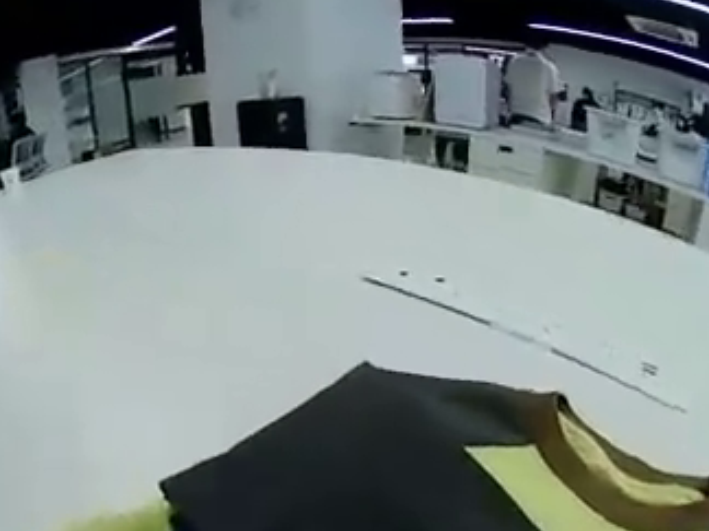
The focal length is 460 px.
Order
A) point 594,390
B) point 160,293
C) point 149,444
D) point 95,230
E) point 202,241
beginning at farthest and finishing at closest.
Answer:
point 95,230
point 202,241
point 160,293
point 594,390
point 149,444

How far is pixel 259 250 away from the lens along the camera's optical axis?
493 millimetres

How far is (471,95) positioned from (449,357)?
2.21 metres

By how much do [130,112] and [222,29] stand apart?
3574 mm

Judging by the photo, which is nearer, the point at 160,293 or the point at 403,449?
the point at 403,449

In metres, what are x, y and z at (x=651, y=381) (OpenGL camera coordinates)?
(0.228, -0.068, -0.292)

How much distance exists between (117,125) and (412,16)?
169.15 inches

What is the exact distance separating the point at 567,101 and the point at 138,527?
21.910 feet

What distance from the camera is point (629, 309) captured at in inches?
15.97

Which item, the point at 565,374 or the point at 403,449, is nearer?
the point at 403,449

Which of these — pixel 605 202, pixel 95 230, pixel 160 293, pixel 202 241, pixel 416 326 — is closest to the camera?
pixel 416 326

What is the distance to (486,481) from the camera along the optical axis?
0.645ft

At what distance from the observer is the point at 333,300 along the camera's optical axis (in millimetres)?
381

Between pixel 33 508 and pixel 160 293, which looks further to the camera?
pixel 160 293

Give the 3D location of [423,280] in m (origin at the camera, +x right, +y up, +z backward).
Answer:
(0.063, -0.013, -0.423)

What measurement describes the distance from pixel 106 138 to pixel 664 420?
666.1 centimetres

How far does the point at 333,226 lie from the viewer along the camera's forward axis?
57.6 cm

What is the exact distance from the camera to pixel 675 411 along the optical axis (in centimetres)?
26.0

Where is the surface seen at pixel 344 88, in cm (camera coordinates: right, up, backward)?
(-2.4, 114.3, -280.9)

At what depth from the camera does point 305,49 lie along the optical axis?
257.2 cm

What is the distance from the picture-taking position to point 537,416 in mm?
237

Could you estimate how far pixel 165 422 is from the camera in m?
0.23

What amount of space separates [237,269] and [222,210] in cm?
24.5
